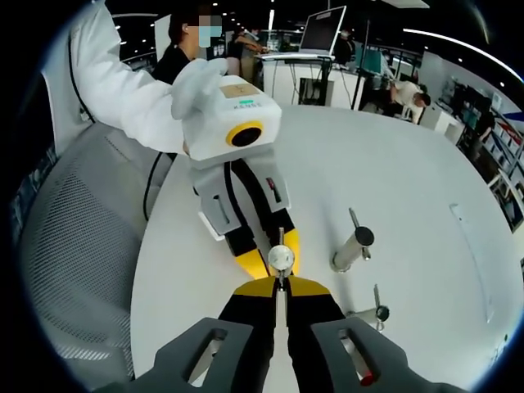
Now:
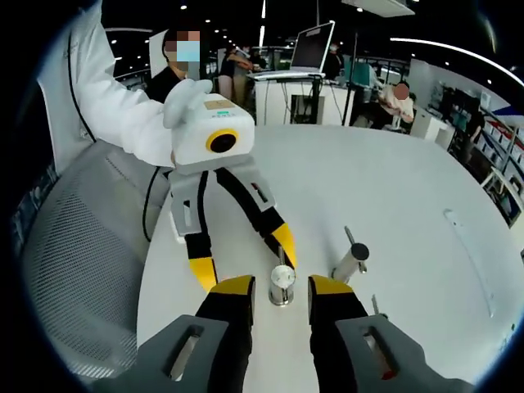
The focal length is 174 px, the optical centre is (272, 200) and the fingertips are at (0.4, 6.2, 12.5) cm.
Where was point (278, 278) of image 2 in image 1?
[275, 259]
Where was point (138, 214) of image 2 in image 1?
[140, 194]
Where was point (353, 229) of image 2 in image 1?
[357, 212]
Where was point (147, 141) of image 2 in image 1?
[154, 128]
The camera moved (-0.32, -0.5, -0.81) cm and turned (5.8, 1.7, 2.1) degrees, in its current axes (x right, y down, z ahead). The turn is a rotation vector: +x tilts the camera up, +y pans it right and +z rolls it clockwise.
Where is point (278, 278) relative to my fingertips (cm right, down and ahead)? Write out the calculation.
Match in image 1: (275, 259)
Lens distortion: small
Without the rotation = (275, 259) rotated by (-5.8, -1.7, -2.1) degrees = (272, 279)
Shift in x = 272 - 278 = -6 px, too small to triangulate
Depth: about 12.0 cm
Right of the camera: about 0.4 cm
Down from the camera: about 5.8 cm
From the fingertips = (right, down, depth) - fingertips = (0.4, 5.8, 12.0) - (0.4, 6.2, 12.5) = (0.0, -0.4, -0.5) cm
Between the fingers? yes
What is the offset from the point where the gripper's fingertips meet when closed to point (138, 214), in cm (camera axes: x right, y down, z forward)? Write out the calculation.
Match in image 1: (140, 194)
Lens distortion: too large to triangulate
Depth: about 23.3 cm
Right of the camera: about -23.0 cm
Down from the camera: about 2.4 cm
From the fingertips = (right, down, depth) - fingertips = (-23.0, 2.4, 23.3) - (0.4, 6.2, 12.5) = (-23.4, -3.8, 10.8) cm
Between the fingers? no
